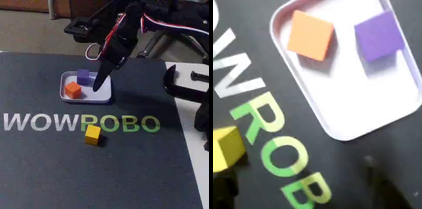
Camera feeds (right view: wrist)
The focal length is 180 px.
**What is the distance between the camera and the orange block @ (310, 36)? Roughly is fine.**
107 millimetres

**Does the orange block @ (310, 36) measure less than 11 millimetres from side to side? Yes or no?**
no

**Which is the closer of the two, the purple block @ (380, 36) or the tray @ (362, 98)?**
the purple block

